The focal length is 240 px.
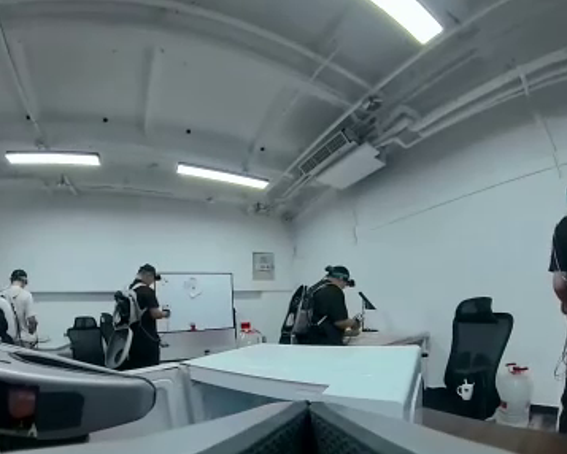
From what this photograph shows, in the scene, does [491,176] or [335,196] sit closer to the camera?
[491,176]

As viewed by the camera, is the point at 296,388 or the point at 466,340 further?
the point at 466,340

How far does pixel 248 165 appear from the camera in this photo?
3668 mm

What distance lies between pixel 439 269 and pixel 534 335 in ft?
3.835

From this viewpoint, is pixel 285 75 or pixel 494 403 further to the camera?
pixel 285 75

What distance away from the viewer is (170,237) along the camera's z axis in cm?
398.3

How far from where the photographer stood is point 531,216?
1.546 m

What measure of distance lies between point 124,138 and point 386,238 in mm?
3608

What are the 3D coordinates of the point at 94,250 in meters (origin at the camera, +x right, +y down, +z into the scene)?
(-2.958, 0.208, 3.355)

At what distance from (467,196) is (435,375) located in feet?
6.489

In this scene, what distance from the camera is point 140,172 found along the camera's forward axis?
369.1 centimetres

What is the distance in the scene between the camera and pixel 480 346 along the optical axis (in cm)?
112.3

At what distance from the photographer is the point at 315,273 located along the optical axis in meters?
4.185

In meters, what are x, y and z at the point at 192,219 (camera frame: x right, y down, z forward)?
(-1.584, -0.159, 4.249)

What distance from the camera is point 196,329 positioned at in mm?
3342

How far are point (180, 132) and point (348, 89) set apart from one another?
2203 mm

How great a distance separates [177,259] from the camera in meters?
3.921

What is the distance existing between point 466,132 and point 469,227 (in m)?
1.071

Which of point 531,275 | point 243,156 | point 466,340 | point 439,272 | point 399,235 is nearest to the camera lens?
point 466,340

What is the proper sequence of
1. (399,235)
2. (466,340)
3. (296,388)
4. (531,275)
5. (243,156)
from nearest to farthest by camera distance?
(296,388) → (466,340) → (531,275) → (399,235) → (243,156)

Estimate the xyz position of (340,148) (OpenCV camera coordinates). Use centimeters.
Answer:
(64.7, -93.6, 282.1)

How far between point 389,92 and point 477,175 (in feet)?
4.434

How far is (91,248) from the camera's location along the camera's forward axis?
333.3 centimetres
